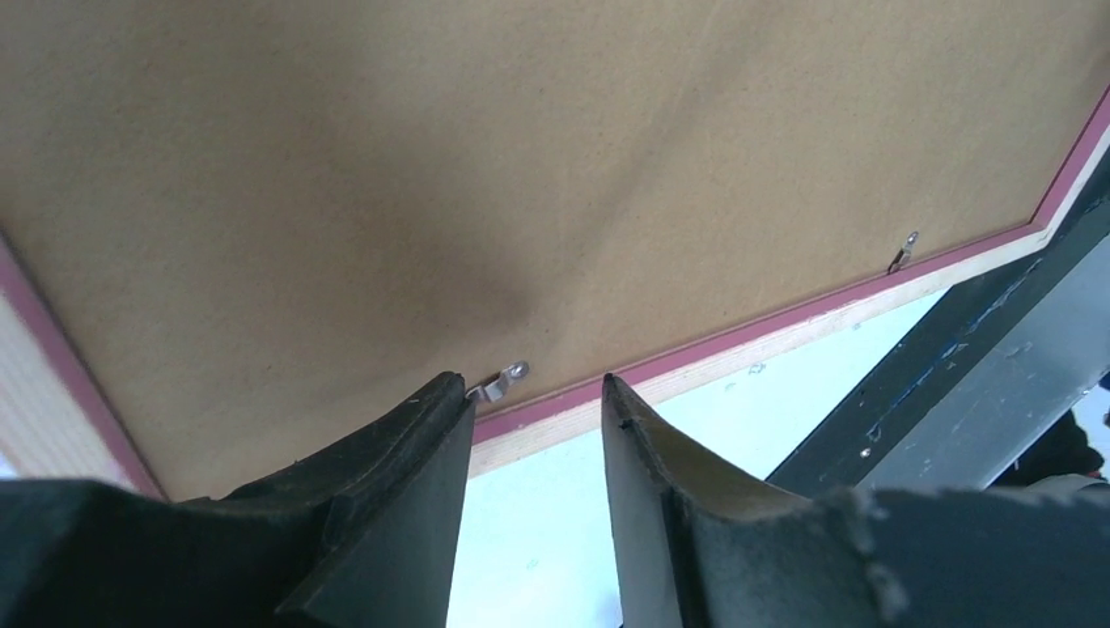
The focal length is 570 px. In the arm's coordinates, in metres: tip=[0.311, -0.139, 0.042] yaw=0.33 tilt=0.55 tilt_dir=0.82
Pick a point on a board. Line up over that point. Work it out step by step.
Board: pixel (348, 196)
Spot straight below the gripper: (496, 335)
Error right in the image ≈ -0.032 m
Error up in the image ≈ 0.050 m
Image right, in the arm's axes = (cos(yaw), sin(yaw)) = (cos(0.33), sin(0.33)) = (0.946, 0.324)
Image up, in the arm's axes = (-sin(yaw), cos(yaw)) = (-0.324, 0.946)
Move = error right · image right + error up · image up = -0.032 · (0.946, 0.324) + 0.050 · (-0.324, 0.946) = (-0.046, 0.037) m
Goal = tip + move = (0.311, -0.139) + (-0.046, 0.037) = (0.265, -0.102) m
Length of the move = √((-0.046)² + 0.037²) = 0.059 m
Lined up before moving (within 0.02 m)? 0.059 ≥ 0.02, so no
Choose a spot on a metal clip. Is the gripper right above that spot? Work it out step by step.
Metal clip: pixel (487, 393)
Spot straight below the gripper: (496, 335)
Error right in the image ≈ -0.005 m
Error up in the image ≈ -0.021 m
Image right, in the arm's axes = (cos(yaw), sin(yaw)) = (cos(0.33), sin(0.33)) = (0.946, 0.324)
Image up, in the arm's axes = (-sin(yaw), cos(yaw)) = (-0.324, 0.946)
Move = error right · image right + error up · image up = -0.005 · (0.946, 0.324) + (-0.021) · (-0.324, 0.946) = (0.002, -0.021) m
Goal = tip + move = (0.311, -0.139) + (0.002, -0.021) = (0.313, -0.160) m
Length of the move = √(0.002² + (-0.021)²) = 0.021 m
Lined up (within 0.02 m)? 0.021 ≥ 0.02, so no
